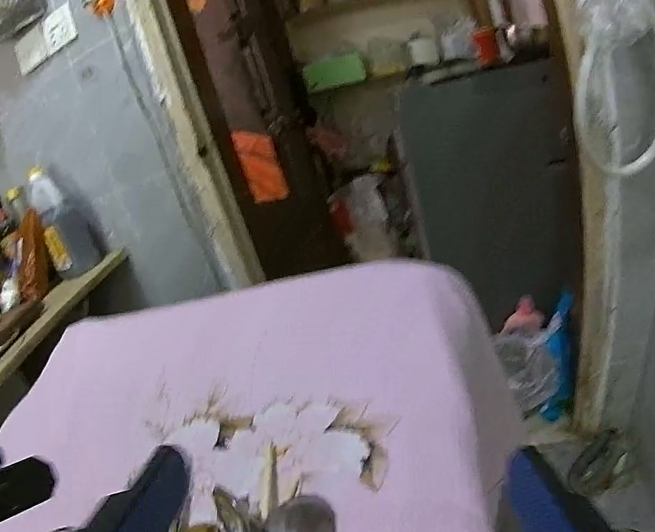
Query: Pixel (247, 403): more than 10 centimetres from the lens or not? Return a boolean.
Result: true
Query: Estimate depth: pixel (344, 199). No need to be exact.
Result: About 65 inches.
